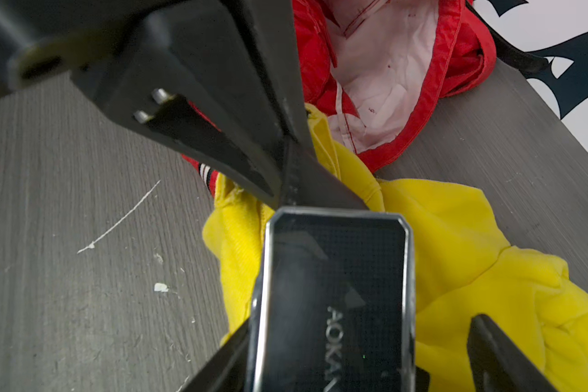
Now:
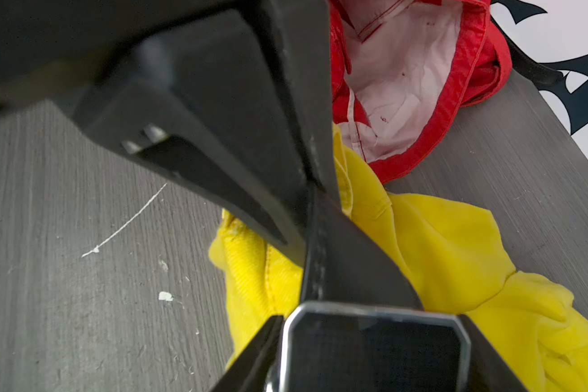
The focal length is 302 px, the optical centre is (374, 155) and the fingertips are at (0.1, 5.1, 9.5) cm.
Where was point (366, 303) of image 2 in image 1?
[327, 207]
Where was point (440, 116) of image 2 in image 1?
[425, 101]
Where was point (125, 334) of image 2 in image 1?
[121, 325]
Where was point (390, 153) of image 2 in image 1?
[379, 142]
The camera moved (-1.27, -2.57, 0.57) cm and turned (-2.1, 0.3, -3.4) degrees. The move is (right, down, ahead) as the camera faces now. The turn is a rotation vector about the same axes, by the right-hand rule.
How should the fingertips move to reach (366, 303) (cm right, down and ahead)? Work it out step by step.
In image 1: (327, 207)
Lens distortion: small
With the camera's turn undone = (327, 207) rotated by (2.1, -0.3, 3.4) degrees = (323, 193)
Disparity in y = 193 - 303 = -110 px
Pixels from centre = 193 - 155 = 38 px
Depth = (focal length * move down - pixels from centre * move ahead) / disparity = (302 * (-2.57) - 38 * 0.57) / (-110) = (-776.14 - 21.66) / (-110) = -797.8 / (-110) = 7.3 cm
Right of the camera ~ -0.2 cm
Down from the camera ~ 3.3 cm
From the fingertips = (right, down, depth) - fingertips = (-0.2, 3.3, 7.3) - (0.1, 5.1, 9.5) = (-0.3, -1.8, -2.2) cm
Between the fingers? no
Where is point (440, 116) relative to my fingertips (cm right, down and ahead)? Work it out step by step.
In image 1: (425, 101)
Lens distortion: small
With the camera's turn undone = (425, 101) rotated by (2.1, -0.3, 3.4) degrees = (427, 93)
Disparity in y = 93 - 116 = -23 px
Pixels from centre = 93 - 155 = -62 px
Depth = (focal length * move down - pixels from centre * move ahead) / disparity = (302 * (-2.57) - (-62) * 0.57) / (-23) = (-776.14 - (-35.34)) / (-23) = -740.8 / (-23) = 32.2 cm
Right of the camera ~ 7.1 cm
Down from the camera ~ -3.9 cm
From the fingertips = (right, down, depth) - fingertips = (7.1, -3.9, 32.2) - (0.1, 5.1, 9.5) = (7.0, -9.0, 22.7) cm
Between the fingers? no
